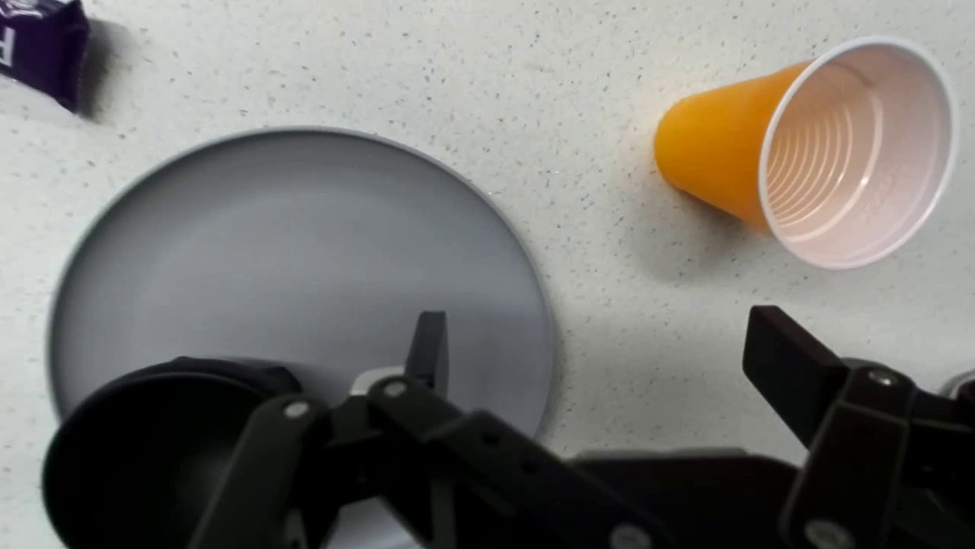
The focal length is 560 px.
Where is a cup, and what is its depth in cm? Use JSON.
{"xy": [716, 136], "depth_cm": 25.0}
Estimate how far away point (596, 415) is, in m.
0.370
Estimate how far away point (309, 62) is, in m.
0.279
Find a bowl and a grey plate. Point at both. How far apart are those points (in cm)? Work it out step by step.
Bowl: pixel (145, 457), depth ≈ 26.0 cm
Grey plate: pixel (305, 229), depth ≈ 29.8 cm
Offset across the image ≈ 12.6 cm
Depth offset = 29.8 - 26.0 = 3.8 cm
Straight-line distance = sqrt(offset across the image^2 + depth offset^2) = sqrt(12.6^2 + 3.8^2) = 13.2 cm
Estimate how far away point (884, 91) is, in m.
0.240
